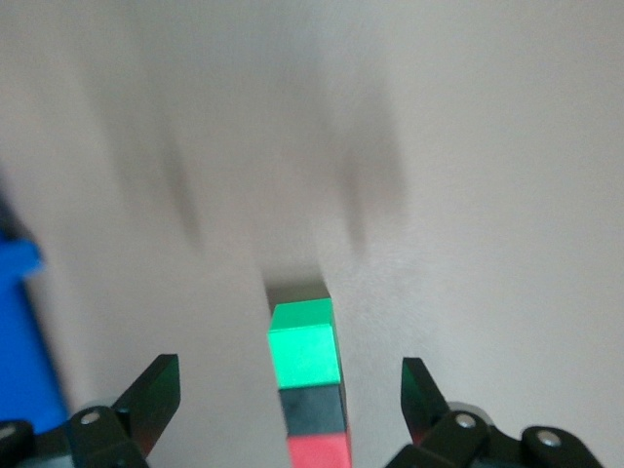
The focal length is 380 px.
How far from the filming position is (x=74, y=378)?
0.230 meters

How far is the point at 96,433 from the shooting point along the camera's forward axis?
9.7 centimetres

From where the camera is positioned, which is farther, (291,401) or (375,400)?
(375,400)

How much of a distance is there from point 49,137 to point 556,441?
0.243 metres

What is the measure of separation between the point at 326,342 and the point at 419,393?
5.3 centimetres

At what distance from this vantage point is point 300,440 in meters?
0.176

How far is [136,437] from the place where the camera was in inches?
4.55

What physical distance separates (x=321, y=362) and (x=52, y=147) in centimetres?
17.5

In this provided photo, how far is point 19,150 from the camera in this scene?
19.6 cm

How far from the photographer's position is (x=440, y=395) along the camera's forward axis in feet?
0.392

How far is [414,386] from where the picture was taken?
0.426 ft

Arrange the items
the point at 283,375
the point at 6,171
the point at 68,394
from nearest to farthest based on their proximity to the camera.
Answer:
the point at 283,375 < the point at 6,171 < the point at 68,394

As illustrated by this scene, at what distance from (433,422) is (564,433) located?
3.3 centimetres

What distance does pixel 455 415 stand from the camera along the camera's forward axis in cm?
10.8

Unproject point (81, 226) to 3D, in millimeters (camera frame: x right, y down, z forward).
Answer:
(-128, -6, 205)

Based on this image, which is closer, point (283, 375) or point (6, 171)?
point (283, 375)

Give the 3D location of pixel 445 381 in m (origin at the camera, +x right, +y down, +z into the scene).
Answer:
(0.075, 0.083, 0.217)
